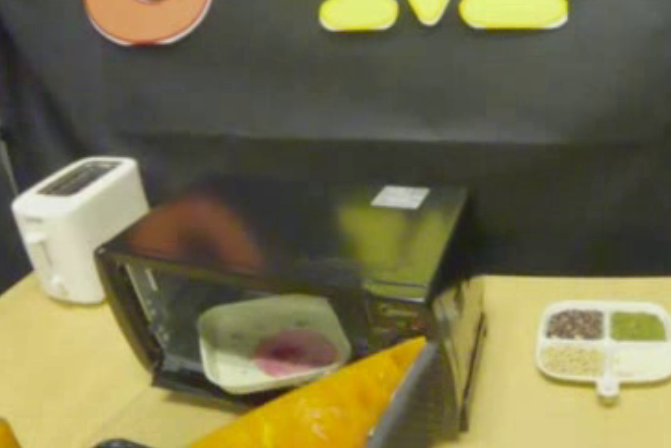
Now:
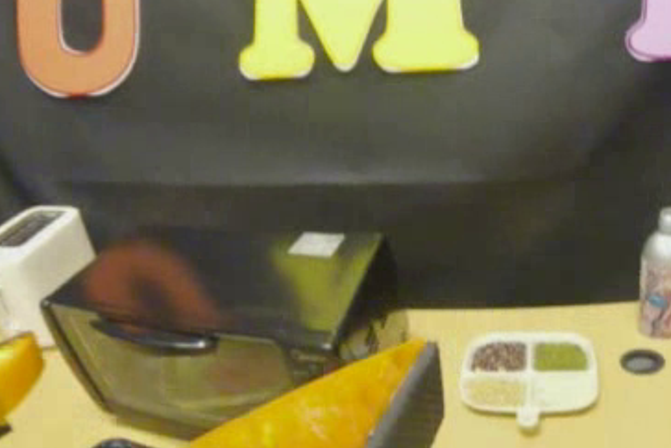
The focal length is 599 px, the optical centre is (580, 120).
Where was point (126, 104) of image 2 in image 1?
[195, 54]
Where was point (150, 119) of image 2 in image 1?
[220, 70]
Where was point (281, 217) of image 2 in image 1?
[355, 172]
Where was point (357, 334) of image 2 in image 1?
[447, 291]
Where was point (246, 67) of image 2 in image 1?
[327, 19]
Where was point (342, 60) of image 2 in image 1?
[427, 14]
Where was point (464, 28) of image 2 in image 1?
out of view
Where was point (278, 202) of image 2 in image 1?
[351, 157]
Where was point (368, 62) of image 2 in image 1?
[454, 17]
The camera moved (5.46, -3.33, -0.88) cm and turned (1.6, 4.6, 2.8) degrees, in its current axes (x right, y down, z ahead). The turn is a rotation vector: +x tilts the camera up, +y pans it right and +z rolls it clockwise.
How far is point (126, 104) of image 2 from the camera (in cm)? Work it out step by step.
Match in image 1: (195, 54)
Lens distortion: too large to triangulate
Depth by eye ≈ 70.8 cm
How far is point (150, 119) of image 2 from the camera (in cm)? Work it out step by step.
Match in image 1: (220, 70)
Lens distortion: too large to triangulate
Depth by eye ≈ 72.3 cm
